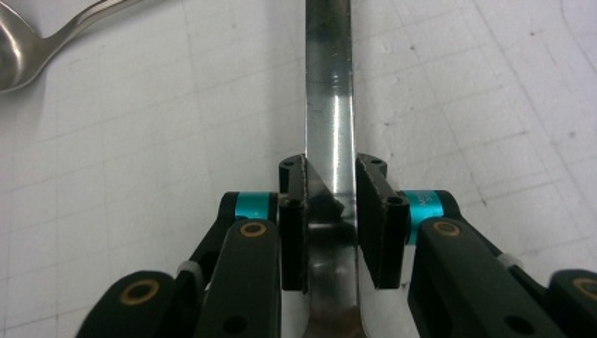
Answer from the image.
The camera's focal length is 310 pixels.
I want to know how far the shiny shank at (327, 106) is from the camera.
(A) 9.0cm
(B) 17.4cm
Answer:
(A) 9.0cm
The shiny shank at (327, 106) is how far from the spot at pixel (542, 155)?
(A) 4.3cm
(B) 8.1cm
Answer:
(B) 8.1cm
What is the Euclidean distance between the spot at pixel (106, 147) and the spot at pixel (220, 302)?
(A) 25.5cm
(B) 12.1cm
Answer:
(B) 12.1cm
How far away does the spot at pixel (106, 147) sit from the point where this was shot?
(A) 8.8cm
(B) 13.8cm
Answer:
(B) 13.8cm
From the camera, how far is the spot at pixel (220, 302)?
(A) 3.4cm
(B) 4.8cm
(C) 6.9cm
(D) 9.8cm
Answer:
(B) 4.8cm
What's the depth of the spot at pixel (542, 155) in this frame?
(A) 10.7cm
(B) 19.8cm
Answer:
(A) 10.7cm
